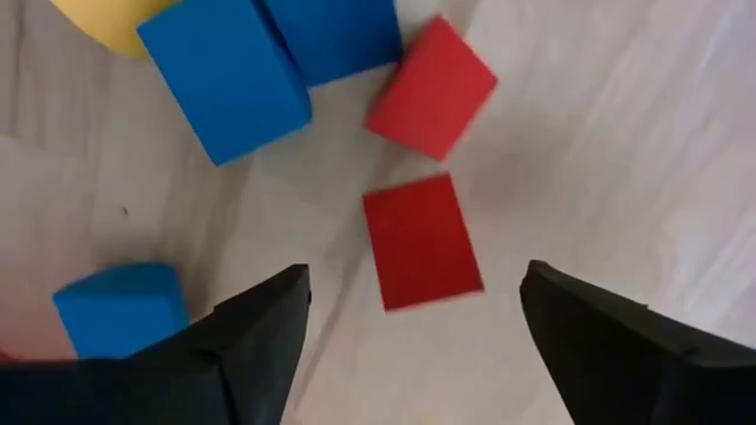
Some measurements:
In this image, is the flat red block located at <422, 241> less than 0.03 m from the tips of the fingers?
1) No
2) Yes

2

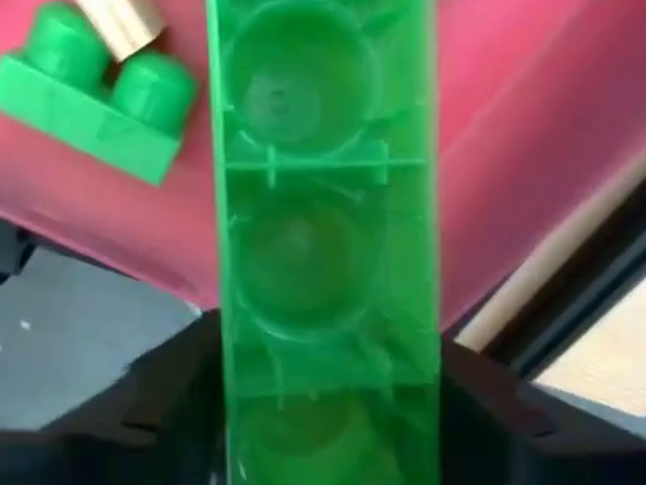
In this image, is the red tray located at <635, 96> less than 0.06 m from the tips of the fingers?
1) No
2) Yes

1

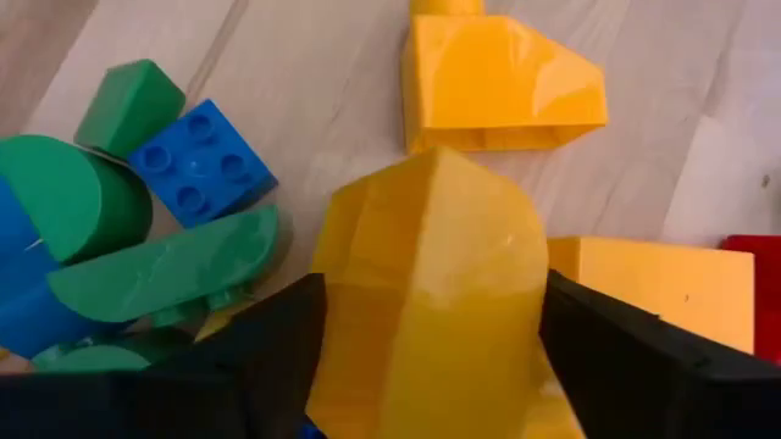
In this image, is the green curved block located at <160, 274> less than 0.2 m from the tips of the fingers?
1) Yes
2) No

1

